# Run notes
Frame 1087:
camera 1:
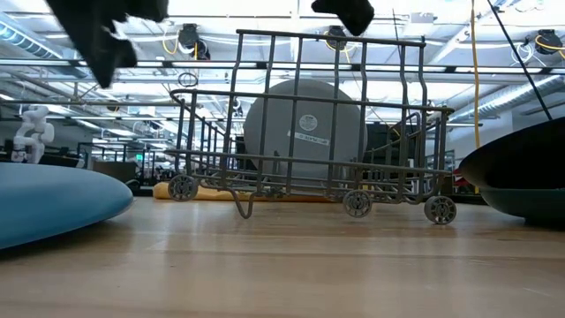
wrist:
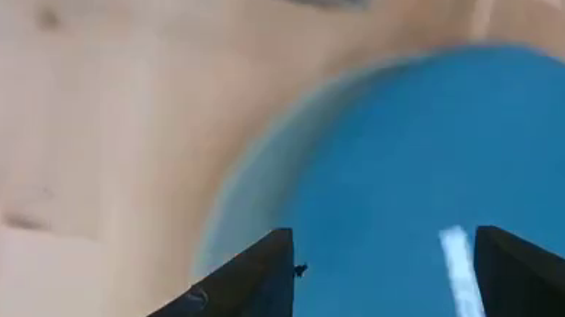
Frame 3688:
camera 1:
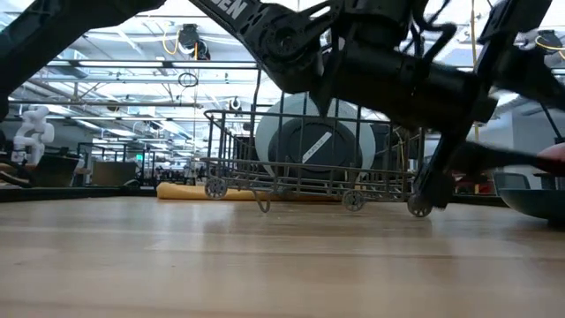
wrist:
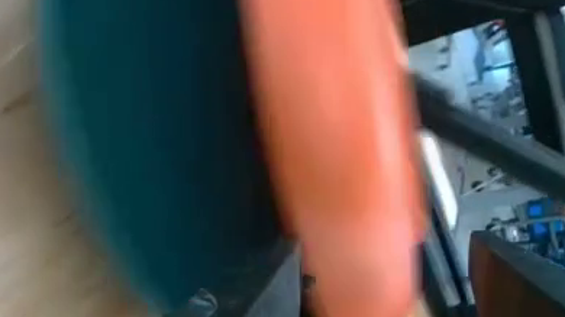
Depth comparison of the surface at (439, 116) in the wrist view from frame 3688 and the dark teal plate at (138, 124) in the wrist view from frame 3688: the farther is the surface at (439, 116) in the wrist view from frame 3688.
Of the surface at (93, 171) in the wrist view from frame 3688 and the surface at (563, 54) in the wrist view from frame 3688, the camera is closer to the surface at (93, 171) in the wrist view from frame 3688.
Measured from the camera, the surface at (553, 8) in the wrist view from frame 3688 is 698 mm away.
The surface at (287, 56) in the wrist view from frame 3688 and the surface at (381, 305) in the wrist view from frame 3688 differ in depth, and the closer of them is the surface at (287, 56) in the wrist view from frame 3688.
